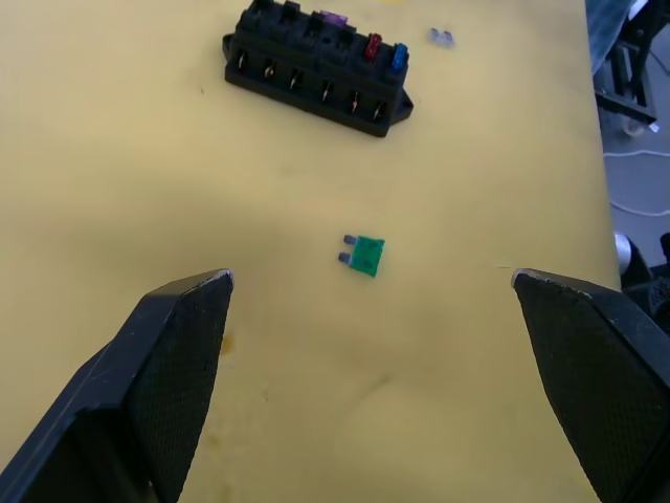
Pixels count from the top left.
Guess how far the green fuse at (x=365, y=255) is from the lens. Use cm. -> 18.1cm
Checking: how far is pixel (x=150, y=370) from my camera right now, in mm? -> 61mm
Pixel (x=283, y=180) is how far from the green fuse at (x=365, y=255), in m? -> 0.057m
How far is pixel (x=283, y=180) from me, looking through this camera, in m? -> 0.203m
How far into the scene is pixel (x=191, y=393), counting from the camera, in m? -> 0.075m
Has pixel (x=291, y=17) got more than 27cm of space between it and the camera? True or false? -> false
